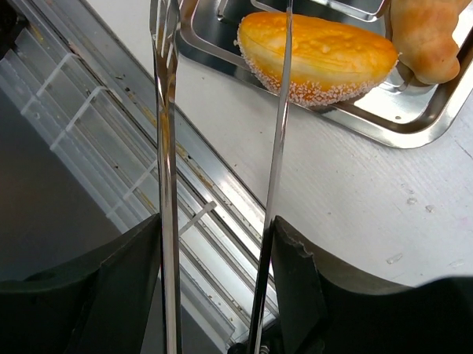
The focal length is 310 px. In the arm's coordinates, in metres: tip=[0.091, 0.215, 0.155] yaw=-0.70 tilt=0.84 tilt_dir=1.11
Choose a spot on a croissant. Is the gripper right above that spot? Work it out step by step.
Croissant: at (423, 19)
Going straight down, the gripper lands at: (262, 192)
Offset right in the picture ≈ 0.117 m
Offset up in the picture ≈ 0.130 m
Picture right, in the arm's axes = (cos(yaw), sin(yaw)) = (cos(-0.70), sin(-0.70)) = (0.765, -0.644)
Picture up, in the arm's axes = (-sin(yaw), cos(yaw)) = (0.644, 0.765)
Move = offset right * picture right + offset up * picture up = 0.117 * (0.765, -0.644) + 0.130 * (0.644, 0.765) = (0.173, 0.024) m
Goal = tip + move = (0.091, 0.215) + (0.173, 0.024) = (0.264, 0.239) m
Distance to move = sqrt(0.173^2 + 0.024^2) = 0.175 m
Lined up (within 0.02 m)? 0.175 >= 0.02, so no
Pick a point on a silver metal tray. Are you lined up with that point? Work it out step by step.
Silver metal tray: at (405, 113)
Going straight down, the gripper lands at: (262, 192)
Offset right in the picture ≈ 0.118 m
Offset up in the picture ≈ 0.071 m
Picture right, in the arm's axes = (cos(yaw), sin(yaw)) = (cos(-0.70), sin(-0.70)) = (0.765, -0.644)
Picture up, in the arm's axes = (-sin(yaw), cos(yaw)) = (0.644, 0.765)
Move = offset right * picture right + offset up * picture up = 0.118 * (0.765, -0.644) + 0.071 * (0.644, 0.765) = (0.136, -0.022) m
Goal = tip + move = (0.091, 0.215) + (0.136, -0.022) = (0.227, 0.193) m
Distance to move = sqrt(0.136^2 + (-0.022)^2) = 0.138 m
Lined up (within 0.02 m)? 0.138 >= 0.02, so no
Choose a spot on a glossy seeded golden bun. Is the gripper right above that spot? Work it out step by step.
Glossy seeded golden bun: at (342, 60)
Going straight down, the gripper lands at: (262, 192)
Offset right in the picture ≈ 0.062 m
Offset up in the picture ≈ 0.098 m
Picture right, in the arm's axes = (cos(yaw), sin(yaw)) = (cos(-0.70), sin(-0.70)) = (0.765, -0.644)
Picture up, in the arm's axes = (-sin(yaw), cos(yaw)) = (0.644, 0.765)
Move = offset right * picture right + offset up * picture up = 0.062 * (0.765, -0.644) + 0.098 * (0.644, 0.765) = (0.111, 0.035) m
Goal = tip + move = (0.091, 0.215) + (0.111, 0.035) = (0.202, 0.250) m
Distance to move = sqrt(0.111^2 + 0.035^2) = 0.116 m
Lined up (within 0.02 m)? 0.116 >= 0.02, so no
